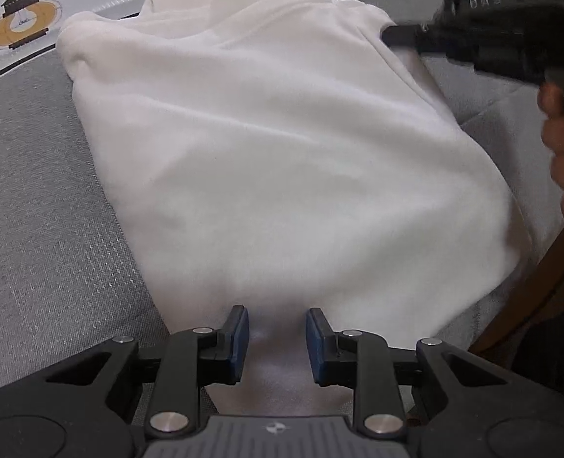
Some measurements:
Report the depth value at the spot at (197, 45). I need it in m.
Maybe 0.180 meters.

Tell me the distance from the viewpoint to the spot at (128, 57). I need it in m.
Depth: 0.163 meters.

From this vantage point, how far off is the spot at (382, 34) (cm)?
It's roughly 21.6 centimeters from the lens.

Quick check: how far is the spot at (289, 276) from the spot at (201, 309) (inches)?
It's about 1.6 inches.

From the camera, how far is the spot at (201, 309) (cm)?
Approximately 14.9 centimeters.

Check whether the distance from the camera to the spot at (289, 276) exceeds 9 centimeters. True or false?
true

